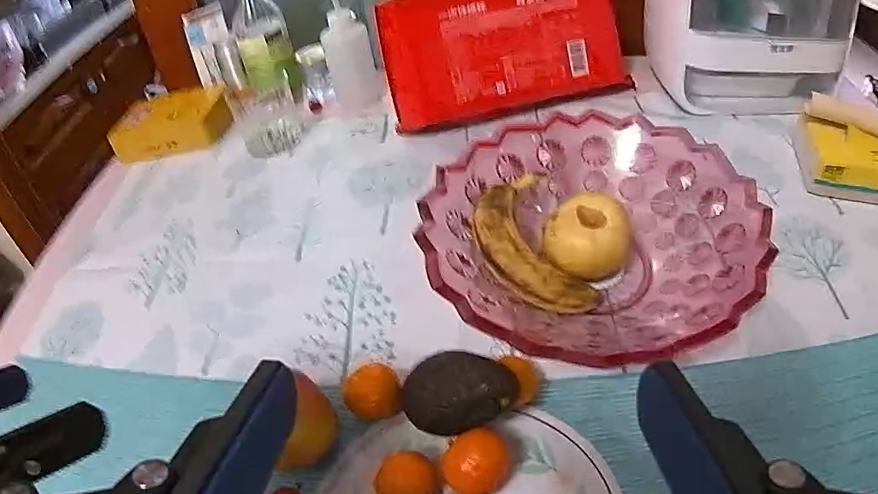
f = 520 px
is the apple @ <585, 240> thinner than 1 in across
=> No
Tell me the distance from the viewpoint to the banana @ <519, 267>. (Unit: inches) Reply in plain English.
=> About 15.1 in from the camera.
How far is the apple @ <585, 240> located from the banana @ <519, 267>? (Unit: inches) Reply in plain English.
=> Best guess: 2.1 in.
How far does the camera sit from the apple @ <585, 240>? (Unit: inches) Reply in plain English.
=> It's roughly 15.0 in from the lens.
